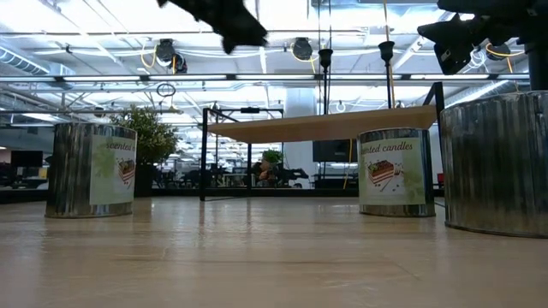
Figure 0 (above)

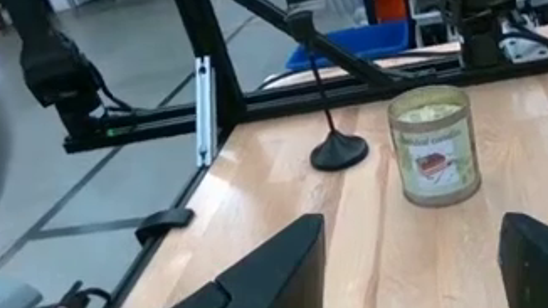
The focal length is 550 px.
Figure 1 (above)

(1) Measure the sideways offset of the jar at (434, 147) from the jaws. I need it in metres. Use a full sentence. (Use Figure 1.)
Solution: Relative to the jaws, the side-to-side position of the jar at (434, 147) is 0.058 meters right.
